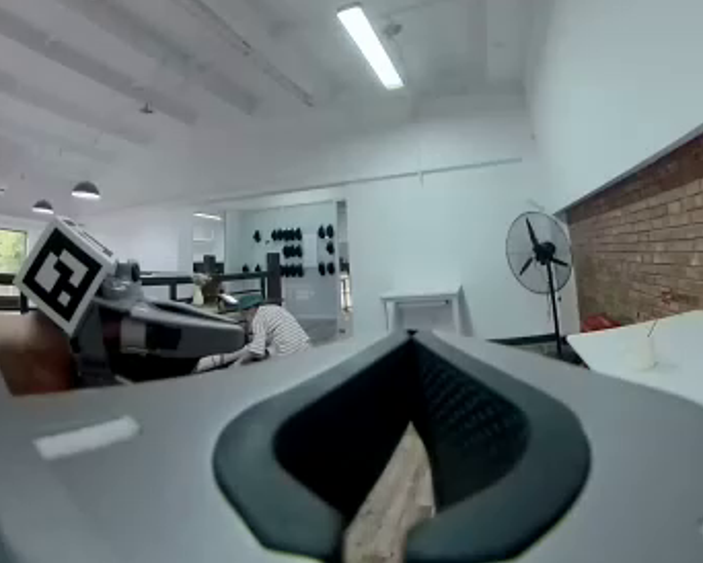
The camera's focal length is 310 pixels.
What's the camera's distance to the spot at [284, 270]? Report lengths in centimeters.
472.6
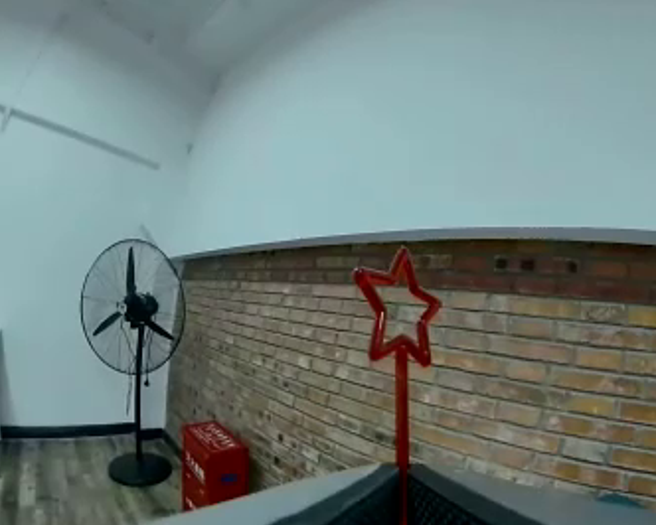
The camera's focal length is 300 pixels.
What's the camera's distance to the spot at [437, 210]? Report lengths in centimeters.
77.6
